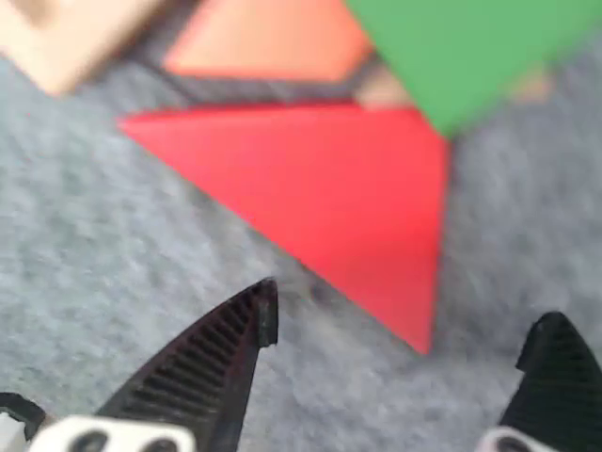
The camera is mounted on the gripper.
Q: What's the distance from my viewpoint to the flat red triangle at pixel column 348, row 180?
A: The flat red triangle at pixel column 348, row 180 has a depth from the camera of 9.6 cm.
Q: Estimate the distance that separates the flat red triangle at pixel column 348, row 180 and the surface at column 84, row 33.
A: The direct distance between the flat red triangle at pixel column 348, row 180 and the surface at column 84, row 33 works out to 6.2 cm.
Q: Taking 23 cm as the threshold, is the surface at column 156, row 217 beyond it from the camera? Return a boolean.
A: False
